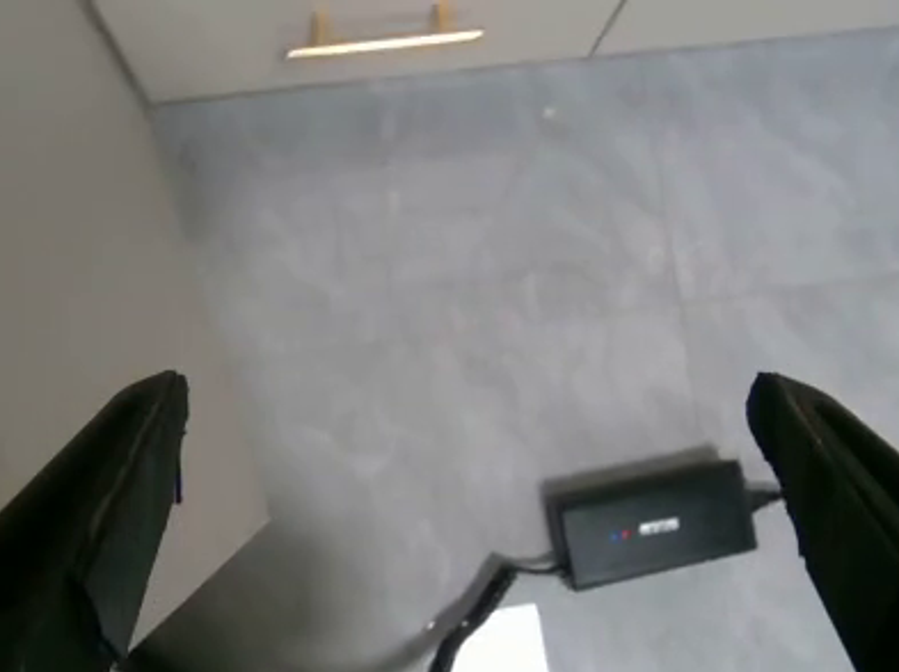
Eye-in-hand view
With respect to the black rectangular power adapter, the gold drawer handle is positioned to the left in the frame.
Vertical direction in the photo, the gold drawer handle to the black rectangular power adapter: down.
